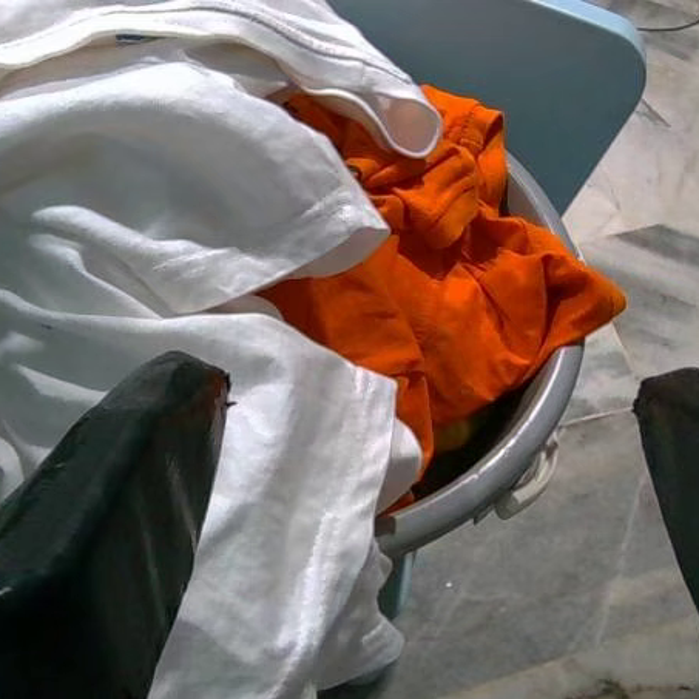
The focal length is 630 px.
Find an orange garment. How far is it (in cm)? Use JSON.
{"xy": [459, 286], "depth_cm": 32.5}
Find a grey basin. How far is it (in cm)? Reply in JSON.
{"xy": [530, 418], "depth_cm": 28.1}
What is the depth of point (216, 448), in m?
0.103
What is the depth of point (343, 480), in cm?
20.8
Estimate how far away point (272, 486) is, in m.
0.191
